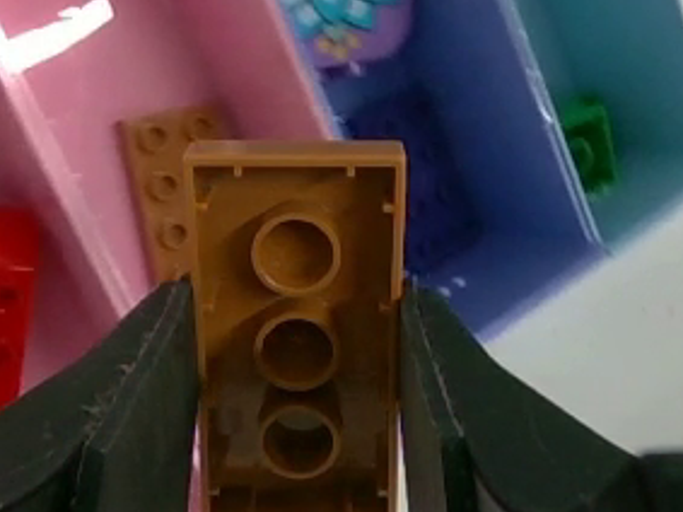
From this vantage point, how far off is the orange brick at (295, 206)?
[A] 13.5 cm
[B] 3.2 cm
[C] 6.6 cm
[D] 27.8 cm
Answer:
A
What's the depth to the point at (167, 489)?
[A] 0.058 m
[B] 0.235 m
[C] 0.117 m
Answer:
C
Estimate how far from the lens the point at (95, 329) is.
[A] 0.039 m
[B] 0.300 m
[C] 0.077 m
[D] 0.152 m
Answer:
B
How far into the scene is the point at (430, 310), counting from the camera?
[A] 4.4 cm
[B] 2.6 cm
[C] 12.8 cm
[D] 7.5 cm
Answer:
C
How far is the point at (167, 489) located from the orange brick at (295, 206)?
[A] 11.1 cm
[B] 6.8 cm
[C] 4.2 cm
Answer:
C
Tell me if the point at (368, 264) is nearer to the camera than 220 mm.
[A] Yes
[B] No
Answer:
A
